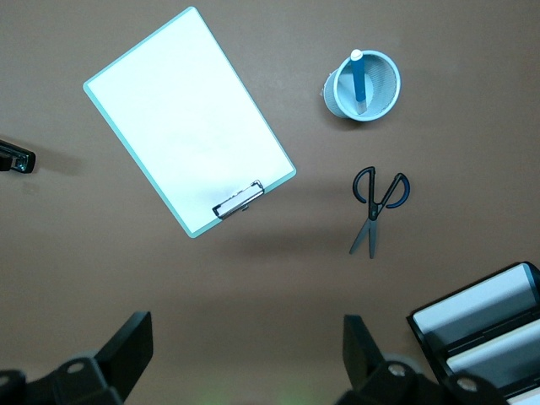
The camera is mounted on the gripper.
How much does the clipboard near (186, 119) measure along its longest side?
[1] 161 millimeters
[2] 309 millimeters
[3] 84 millimeters
[4] 592 millimeters

[2]

Work out how far the clipboard near (186, 119) is from the camera's viewpoint.
[1] 1126 millimeters
[2] 535 millimeters

[2]

Grasp planning: width of the clipboard near (186, 119)?
[1] 107 millimeters
[2] 221 millimeters

[2]

